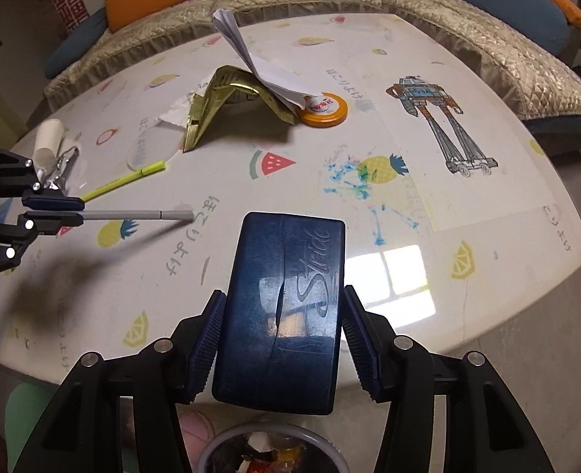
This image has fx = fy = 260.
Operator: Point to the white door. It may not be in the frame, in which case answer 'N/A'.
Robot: N/A
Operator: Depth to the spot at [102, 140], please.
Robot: 32.6 centimeters.
